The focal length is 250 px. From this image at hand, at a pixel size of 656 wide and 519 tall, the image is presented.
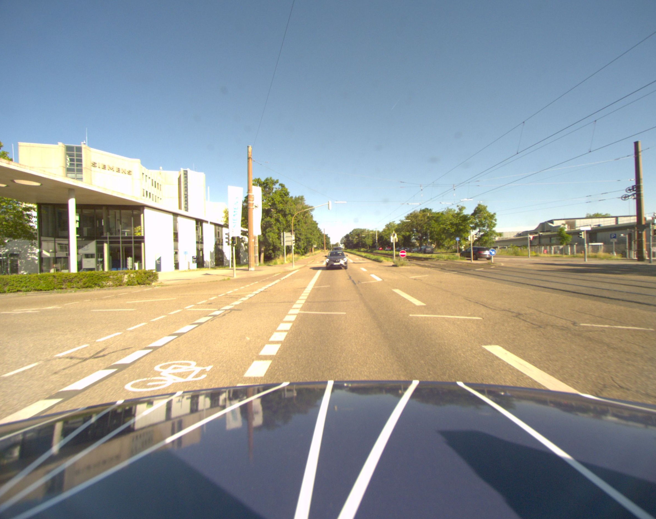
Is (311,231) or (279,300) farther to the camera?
(311,231)

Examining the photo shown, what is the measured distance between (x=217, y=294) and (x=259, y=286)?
255cm

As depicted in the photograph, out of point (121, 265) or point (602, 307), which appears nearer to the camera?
point (602, 307)

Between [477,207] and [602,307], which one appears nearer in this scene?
[602,307]

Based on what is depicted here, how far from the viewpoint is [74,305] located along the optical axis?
9789 mm

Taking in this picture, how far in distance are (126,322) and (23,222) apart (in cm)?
3751

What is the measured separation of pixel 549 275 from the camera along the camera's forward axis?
1384 centimetres

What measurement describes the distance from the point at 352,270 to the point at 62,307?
17.2 m

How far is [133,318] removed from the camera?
7.30 meters

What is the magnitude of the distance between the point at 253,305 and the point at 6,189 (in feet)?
93.6

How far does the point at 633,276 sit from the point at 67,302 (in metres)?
26.6

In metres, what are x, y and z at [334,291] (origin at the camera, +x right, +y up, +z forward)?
(0.27, -1.36, 10.80)

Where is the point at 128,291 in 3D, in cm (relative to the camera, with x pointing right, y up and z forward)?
(-1040, -167, 1330)

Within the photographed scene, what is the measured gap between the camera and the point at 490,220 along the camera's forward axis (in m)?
47.5

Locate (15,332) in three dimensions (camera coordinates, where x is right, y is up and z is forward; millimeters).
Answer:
(-7725, -1806, 6368)

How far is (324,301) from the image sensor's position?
856cm

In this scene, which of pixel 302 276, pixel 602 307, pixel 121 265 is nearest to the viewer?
pixel 602 307

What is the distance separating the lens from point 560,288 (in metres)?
9.91

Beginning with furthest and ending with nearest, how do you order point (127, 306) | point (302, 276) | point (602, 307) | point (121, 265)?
point (121, 265) → point (302, 276) → point (127, 306) → point (602, 307)

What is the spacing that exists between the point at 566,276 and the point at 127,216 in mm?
42877

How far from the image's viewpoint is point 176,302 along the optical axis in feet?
31.1

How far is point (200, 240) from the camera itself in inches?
1588

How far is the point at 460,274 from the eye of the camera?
626 inches
